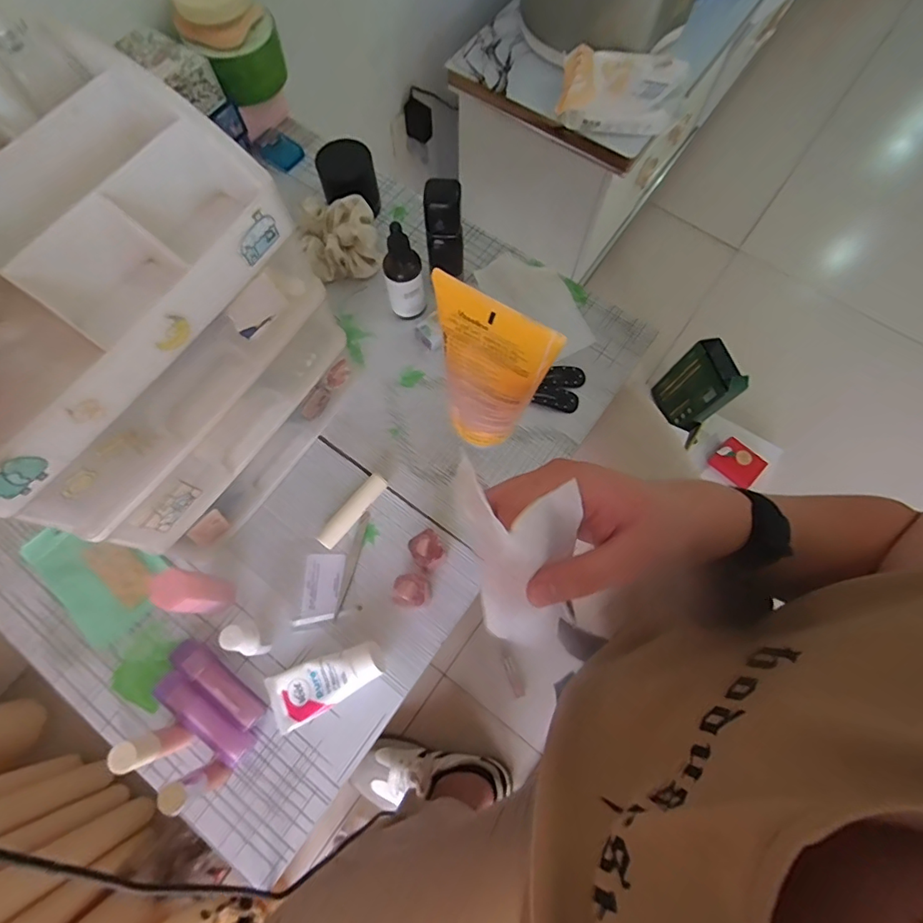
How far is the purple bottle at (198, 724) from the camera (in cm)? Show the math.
Edges: (161, 680), (245, 754)
Physical span ≈ 9.0 cm
Span in the image = √((245 − 161)² + (754 − 680)²) = 112 px
Focal length ≈ 490 px
Depth = focal length × physical span ÷ span in the image = 490 × 9.0 ÷ 112 = 39.4 cm
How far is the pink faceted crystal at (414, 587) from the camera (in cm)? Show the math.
Edges: (392, 589), (431, 589)
Physical span ≈ 3.3 cm
Span in the image = 431 − 392 = 39 px
Depth = focal length × physical span ÷ span in the image = 490 × 3.3 ÷ 39 = 41.5 cm
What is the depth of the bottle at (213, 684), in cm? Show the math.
Edges: (177, 646), (261, 717)
Physical span ≈ 8.9 cm
Span in the image = √((261 − 177)² + (717 − 646)²) = 110 px
Depth = focal length × physical span ÷ span in the image = 490 × 8.9 ÷ 110 = 39.6 cm
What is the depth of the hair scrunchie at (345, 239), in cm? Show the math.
Edges: (342, 197), (342, 280)
Physical span ≈ 8.7 cm
Span in the image = 280 − 197 = 83 px
Depth = focal length × physical span ÷ span in the image = 490 × 8.7 ÷ 83 = 51.4 cm
